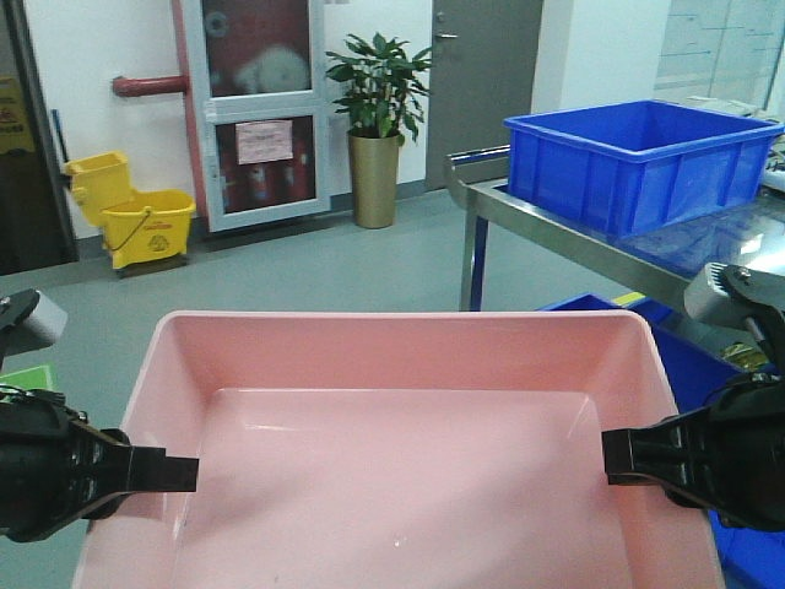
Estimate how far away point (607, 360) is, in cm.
43.3
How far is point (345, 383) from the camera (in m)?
0.470
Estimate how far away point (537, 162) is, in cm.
131.4
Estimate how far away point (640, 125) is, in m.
1.543
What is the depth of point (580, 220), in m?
1.234
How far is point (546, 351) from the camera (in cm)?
42.8
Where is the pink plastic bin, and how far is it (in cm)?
(331, 449), 44.9 cm
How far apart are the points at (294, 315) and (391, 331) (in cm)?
6.6
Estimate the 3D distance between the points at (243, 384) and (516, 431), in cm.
21.3
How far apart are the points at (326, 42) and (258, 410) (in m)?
2.966
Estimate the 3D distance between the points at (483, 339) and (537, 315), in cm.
4.1
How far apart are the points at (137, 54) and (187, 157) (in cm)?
55.2
